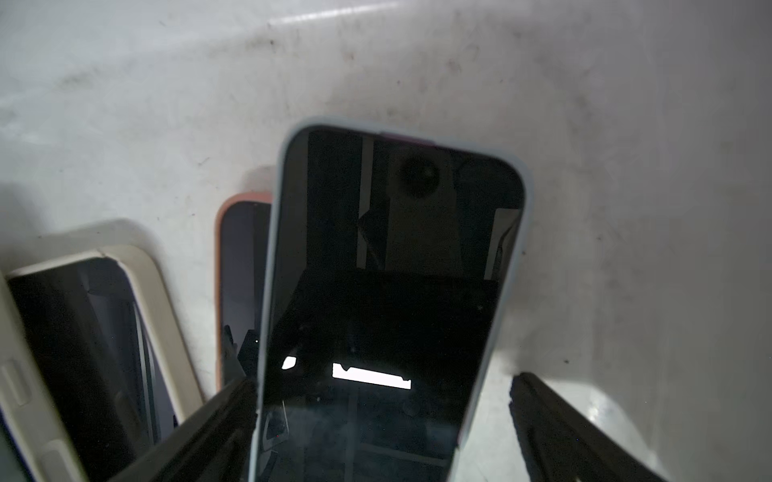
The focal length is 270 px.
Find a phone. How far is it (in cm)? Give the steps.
Position in the image: (355, 344)
Edge pixels: (264, 295), (496, 331)
Apparent size = sqrt((496 - 264)**2 + (331 - 295)**2) = 235 px
True size ~ 7.6 cm
Distance = focal length * true size / apparent size = 270 * 7.6 / 235 = 8.7 cm
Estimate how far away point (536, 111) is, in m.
0.083
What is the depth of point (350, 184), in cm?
8.1
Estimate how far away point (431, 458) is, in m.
0.095
